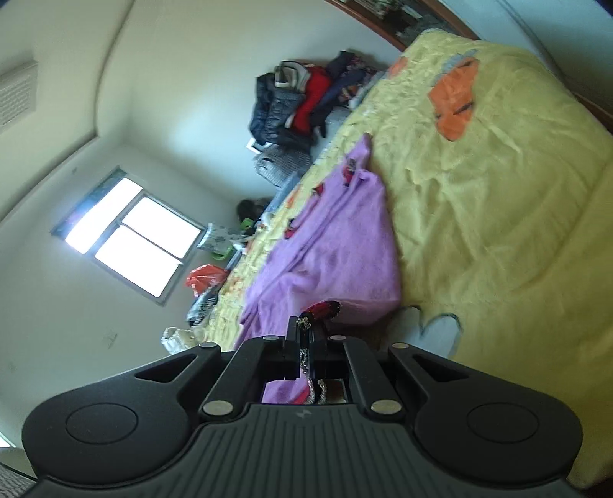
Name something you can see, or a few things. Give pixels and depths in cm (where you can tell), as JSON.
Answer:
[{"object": "window", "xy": [130, 238]}, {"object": "yellow bedspread", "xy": [498, 214], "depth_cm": 14.2}]

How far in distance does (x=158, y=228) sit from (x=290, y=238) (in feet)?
9.104

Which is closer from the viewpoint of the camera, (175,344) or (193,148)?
(175,344)

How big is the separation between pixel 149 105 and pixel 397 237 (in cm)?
360.5

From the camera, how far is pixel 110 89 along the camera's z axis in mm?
2130

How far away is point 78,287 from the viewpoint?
208.2cm

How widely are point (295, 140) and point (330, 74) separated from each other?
24.83 inches

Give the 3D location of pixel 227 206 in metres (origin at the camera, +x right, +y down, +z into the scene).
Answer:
(-0.985, -0.660, 3.531)

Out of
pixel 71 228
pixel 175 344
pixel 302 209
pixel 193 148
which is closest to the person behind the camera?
pixel 302 209

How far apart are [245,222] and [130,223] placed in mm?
1326

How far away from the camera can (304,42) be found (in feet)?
6.559

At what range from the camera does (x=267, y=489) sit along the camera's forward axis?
3.4cm

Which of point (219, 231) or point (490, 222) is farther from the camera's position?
point (219, 231)

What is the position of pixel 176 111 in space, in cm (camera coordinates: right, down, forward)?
(-147.0, -168.7, 274.2)

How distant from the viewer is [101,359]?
1.920m

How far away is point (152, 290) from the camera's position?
2.534 metres

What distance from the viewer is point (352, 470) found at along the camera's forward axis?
3.9cm

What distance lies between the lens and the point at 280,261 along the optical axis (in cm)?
61.4
